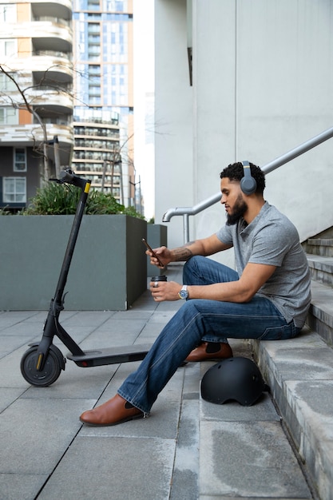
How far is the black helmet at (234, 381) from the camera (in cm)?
287.9
